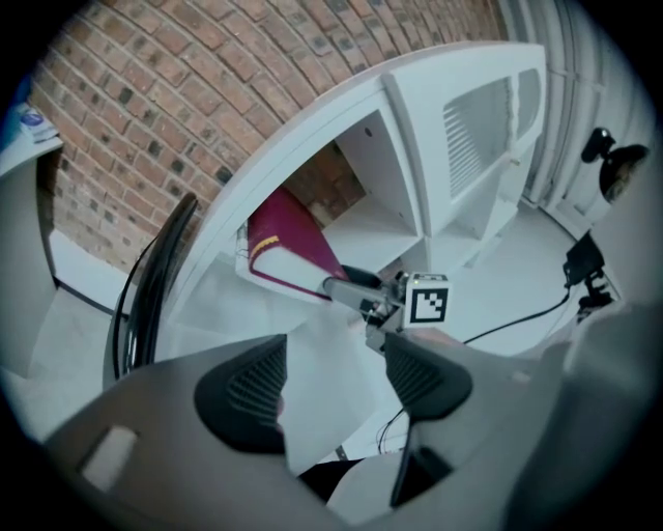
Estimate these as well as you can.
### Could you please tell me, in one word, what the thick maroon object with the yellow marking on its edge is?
Book

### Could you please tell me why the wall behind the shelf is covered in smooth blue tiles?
The wall behind the shelf is actually made of reddish-brown bricks, not smooth blue tiles.

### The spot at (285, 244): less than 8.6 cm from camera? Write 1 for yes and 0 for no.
0

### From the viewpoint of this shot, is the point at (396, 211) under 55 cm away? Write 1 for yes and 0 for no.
1

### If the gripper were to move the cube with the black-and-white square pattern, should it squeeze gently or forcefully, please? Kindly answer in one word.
Gently

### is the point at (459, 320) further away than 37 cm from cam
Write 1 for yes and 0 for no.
1

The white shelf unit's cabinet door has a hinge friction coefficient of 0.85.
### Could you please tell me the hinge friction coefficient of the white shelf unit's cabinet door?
It is 0.85.

